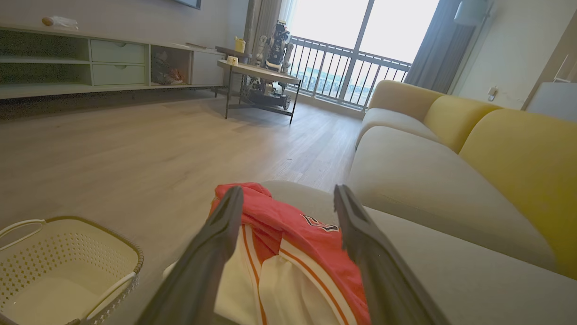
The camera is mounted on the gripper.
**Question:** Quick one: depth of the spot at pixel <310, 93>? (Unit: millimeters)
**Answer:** 3711 mm

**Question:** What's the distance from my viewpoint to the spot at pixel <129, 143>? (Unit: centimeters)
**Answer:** 127.9 cm

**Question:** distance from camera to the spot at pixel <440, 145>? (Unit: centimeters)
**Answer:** 134.2 cm

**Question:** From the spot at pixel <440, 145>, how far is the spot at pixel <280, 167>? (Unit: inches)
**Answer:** 37.7 in

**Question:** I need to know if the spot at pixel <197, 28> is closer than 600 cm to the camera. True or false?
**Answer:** true

